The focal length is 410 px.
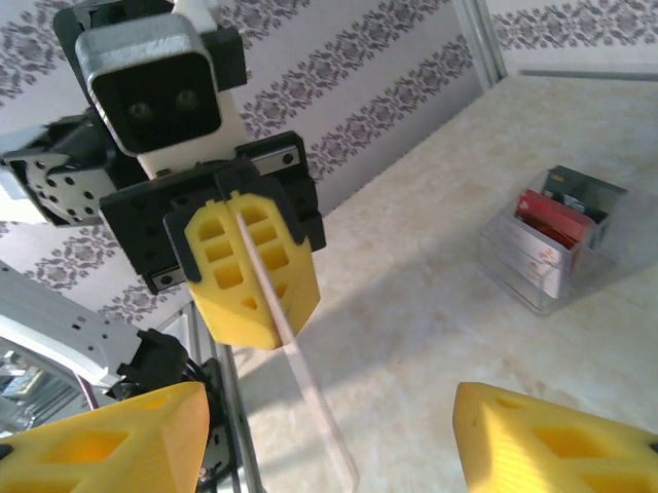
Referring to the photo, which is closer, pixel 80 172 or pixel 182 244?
pixel 182 244

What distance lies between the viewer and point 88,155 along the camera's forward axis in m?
0.26

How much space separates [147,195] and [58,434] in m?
0.13

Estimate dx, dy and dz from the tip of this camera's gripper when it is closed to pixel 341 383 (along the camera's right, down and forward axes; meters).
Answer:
(0.014, 0.118, 0.372)

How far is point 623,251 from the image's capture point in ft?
1.30

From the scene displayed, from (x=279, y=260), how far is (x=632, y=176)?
18.60 inches

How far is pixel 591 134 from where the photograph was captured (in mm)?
538

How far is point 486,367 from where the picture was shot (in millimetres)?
387

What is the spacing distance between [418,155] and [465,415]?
706 mm

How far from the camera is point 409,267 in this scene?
54.5 centimetres

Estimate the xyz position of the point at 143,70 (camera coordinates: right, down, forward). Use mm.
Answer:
(-63, -61, 136)

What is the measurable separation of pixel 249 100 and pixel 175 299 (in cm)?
40.8

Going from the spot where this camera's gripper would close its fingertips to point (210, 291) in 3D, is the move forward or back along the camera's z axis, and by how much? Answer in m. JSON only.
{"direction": "forward", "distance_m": 0.060}

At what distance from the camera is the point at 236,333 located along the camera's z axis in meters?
0.16

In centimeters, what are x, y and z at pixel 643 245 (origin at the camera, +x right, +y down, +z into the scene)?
(30.5, -0.5, 38.8)

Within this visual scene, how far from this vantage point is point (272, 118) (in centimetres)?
73.1

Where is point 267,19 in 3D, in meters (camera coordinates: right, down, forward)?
(-0.102, -0.383, 0.663)

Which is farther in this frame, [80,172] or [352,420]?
[352,420]

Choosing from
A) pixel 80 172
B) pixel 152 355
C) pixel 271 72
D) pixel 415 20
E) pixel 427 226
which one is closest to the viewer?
pixel 80 172

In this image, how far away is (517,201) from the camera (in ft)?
1.46

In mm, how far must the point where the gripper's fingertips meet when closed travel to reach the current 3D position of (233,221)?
98

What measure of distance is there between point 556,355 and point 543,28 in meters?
0.59

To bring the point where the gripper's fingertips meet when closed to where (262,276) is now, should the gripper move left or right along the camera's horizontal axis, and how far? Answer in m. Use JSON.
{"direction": "left", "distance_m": 0.026}

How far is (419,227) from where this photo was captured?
1.948 ft

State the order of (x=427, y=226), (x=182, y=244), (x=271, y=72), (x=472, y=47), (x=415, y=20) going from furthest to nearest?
(x=472, y=47) → (x=415, y=20) → (x=271, y=72) → (x=427, y=226) → (x=182, y=244)

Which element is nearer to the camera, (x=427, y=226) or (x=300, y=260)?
(x=300, y=260)

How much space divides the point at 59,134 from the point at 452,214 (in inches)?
18.48
